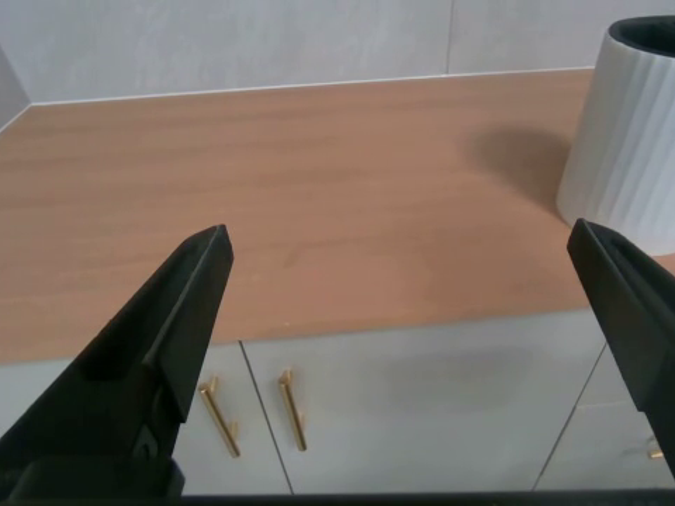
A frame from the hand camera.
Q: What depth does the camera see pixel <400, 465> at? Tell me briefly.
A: I'd say 25.8in.
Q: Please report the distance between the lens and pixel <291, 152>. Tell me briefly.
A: Approximately 26.0in.
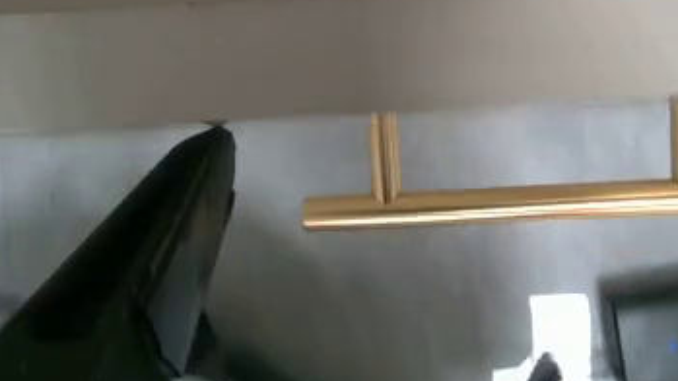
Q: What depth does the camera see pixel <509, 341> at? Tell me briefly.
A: I'd say 25.2in.
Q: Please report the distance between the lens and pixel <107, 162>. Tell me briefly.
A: Approximately 28.0in.
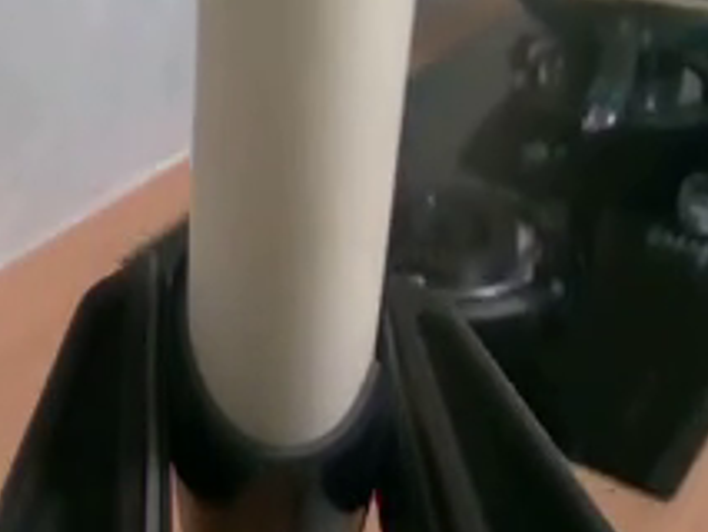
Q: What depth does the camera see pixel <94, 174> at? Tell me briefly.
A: I'd say 35.1in.
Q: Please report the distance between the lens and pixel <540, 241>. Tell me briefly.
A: Approximately 32.3in.
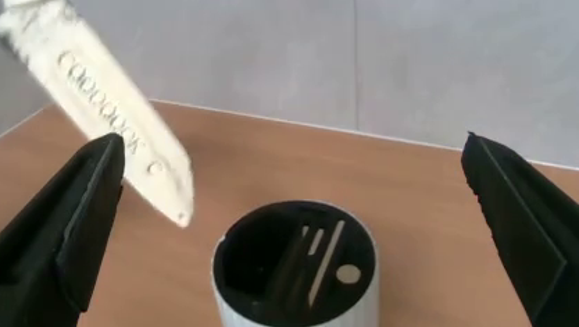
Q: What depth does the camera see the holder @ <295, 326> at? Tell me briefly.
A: I'd say 13.7in.
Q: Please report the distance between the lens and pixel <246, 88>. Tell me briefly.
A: Approximately 36.8in.
